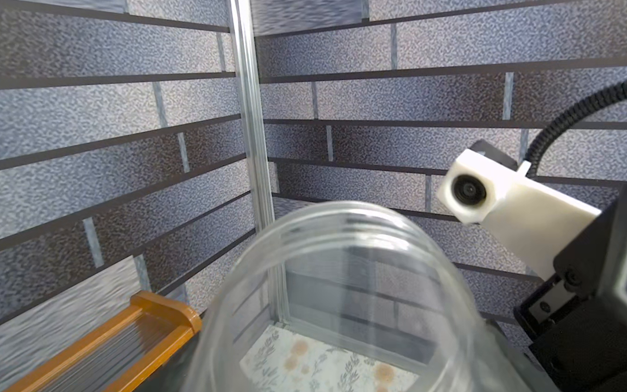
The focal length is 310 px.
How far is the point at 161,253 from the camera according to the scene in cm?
58.8

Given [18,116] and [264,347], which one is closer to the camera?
[264,347]

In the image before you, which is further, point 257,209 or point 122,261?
point 257,209

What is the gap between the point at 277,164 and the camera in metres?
0.742

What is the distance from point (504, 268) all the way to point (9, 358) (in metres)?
0.727

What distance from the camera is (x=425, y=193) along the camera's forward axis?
22.86 inches

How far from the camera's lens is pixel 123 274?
21.18 inches

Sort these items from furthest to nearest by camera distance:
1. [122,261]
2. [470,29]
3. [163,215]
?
[163,215], [122,261], [470,29]

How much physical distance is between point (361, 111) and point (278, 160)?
239 millimetres

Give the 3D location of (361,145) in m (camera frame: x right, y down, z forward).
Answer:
(0.098, -0.096, 0.614)

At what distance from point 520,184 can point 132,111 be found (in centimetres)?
54.1

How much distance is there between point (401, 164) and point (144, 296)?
44.4 centimetres

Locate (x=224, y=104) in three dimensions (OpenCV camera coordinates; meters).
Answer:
(-0.184, -0.184, 0.666)

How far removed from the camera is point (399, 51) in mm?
516

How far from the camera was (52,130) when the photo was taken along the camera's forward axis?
1.416ft

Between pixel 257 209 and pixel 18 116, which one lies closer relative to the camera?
pixel 18 116

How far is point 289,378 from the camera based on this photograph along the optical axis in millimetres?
70

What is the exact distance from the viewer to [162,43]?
53.5 cm

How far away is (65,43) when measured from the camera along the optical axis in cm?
42.7

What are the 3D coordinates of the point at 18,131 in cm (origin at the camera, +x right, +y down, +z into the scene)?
(-35.0, -7.4, 40.4)

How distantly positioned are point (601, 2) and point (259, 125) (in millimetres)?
626

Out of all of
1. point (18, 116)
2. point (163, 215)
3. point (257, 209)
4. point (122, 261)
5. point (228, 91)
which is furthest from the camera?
point (257, 209)

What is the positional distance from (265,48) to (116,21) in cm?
26.7
